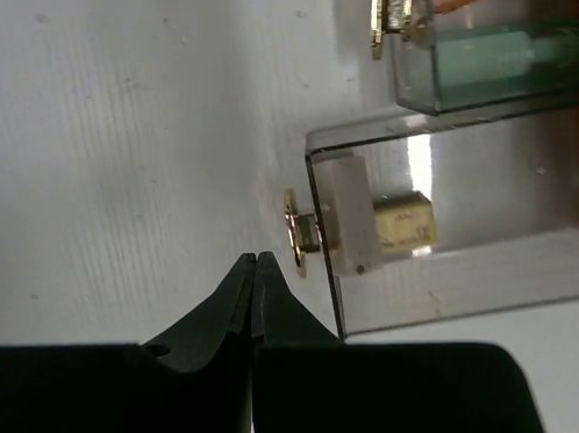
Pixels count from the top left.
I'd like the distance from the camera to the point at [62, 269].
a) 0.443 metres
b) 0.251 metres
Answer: b) 0.251 metres
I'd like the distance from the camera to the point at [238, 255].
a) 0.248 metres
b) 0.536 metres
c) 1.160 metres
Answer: a) 0.248 metres
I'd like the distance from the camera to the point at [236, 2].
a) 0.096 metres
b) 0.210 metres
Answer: b) 0.210 metres
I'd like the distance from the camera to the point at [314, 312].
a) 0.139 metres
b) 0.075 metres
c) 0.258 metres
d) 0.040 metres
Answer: c) 0.258 metres
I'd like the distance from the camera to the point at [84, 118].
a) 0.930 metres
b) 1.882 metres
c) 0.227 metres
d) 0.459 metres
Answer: c) 0.227 metres
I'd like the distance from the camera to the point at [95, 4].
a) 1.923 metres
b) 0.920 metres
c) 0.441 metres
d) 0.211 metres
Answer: d) 0.211 metres
